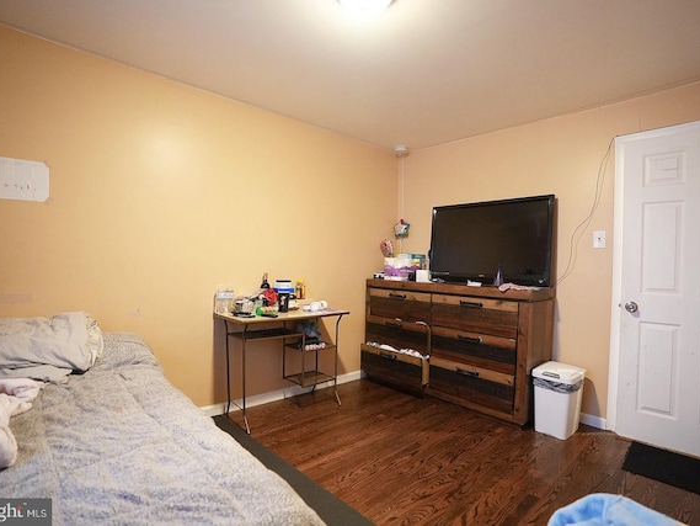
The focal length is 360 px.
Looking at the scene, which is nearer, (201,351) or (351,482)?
(351,482)

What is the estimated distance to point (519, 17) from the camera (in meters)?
1.78

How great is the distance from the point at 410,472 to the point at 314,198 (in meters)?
2.31

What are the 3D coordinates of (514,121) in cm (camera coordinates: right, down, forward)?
(141, -121, 306)

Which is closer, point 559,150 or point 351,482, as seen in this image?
point 351,482

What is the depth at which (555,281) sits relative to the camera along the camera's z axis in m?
2.93

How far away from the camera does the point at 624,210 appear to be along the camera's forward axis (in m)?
2.56

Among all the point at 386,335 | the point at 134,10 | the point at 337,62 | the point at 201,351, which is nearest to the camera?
the point at 134,10

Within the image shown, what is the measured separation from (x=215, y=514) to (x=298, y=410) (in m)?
2.18

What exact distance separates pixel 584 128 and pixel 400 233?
74.5 inches

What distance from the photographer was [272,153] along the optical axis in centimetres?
309

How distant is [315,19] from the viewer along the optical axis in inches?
73.3

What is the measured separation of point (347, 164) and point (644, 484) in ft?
10.5

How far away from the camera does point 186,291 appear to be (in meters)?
2.67

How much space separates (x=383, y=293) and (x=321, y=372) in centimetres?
95

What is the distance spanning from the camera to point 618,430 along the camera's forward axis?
8.41ft

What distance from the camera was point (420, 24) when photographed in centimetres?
186

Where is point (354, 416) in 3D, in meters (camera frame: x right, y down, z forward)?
(0.04, 1.19, 2.82)

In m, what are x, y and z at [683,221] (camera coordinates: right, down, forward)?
(2.19, -0.27, 2.32)

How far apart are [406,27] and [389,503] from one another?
2426 millimetres

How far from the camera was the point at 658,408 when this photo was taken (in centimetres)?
241

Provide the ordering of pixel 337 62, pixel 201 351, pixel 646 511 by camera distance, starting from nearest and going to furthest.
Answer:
pixel 646 511, pixel 337 62, pixel 201 351

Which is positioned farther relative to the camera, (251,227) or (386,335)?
(386,335)
